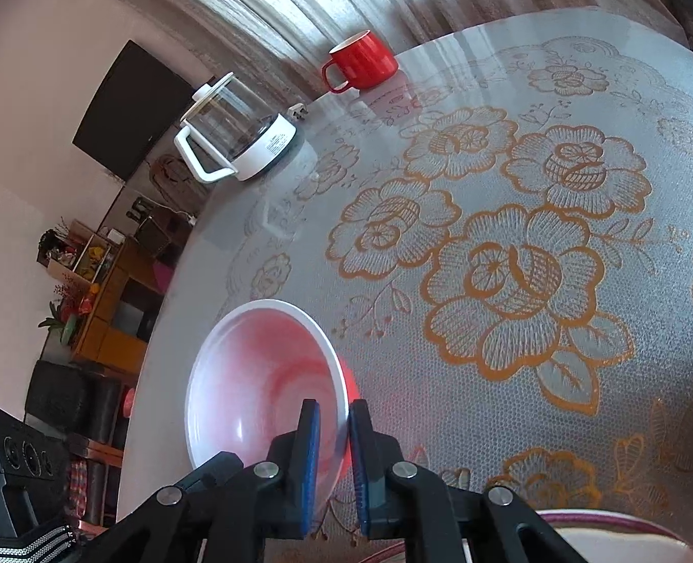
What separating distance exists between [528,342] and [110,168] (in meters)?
2.631

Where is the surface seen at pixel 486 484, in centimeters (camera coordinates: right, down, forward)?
(6.4, 8.7, 10.8)

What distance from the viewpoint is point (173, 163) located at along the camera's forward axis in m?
1.815

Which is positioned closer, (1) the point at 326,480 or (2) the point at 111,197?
(1) the point at 326,480

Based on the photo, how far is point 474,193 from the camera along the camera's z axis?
206 mm

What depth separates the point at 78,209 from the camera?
2059 millimetres

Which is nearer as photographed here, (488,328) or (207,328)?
(488,328)

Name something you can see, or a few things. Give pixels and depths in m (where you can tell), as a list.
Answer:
- decorated plate (647, 556)
- bowl (258, 377): 0.187 m

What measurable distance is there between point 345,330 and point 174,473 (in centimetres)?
22.3

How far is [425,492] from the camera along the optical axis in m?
0.064

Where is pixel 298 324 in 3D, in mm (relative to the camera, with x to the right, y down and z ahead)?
(-23, 20, 146)

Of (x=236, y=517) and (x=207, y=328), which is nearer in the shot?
(x=236, y=517)

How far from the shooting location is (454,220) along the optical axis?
20.5cm

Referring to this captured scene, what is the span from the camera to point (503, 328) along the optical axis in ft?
0.479

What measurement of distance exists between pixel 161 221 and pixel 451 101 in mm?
2411

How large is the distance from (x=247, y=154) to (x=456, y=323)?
41.4cm

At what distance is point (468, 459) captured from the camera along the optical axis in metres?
0.120

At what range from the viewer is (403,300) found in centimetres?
19.3
